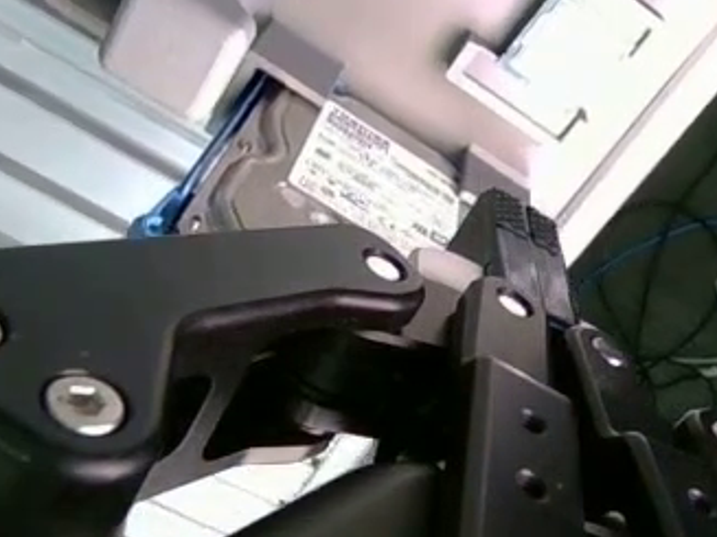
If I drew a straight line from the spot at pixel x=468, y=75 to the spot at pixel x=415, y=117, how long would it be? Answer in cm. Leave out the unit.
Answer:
3.1
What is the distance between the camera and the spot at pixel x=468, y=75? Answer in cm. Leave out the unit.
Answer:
34.0
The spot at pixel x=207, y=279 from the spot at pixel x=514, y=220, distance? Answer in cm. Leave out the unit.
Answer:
7.2
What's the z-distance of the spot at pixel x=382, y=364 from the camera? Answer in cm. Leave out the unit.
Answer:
11.0
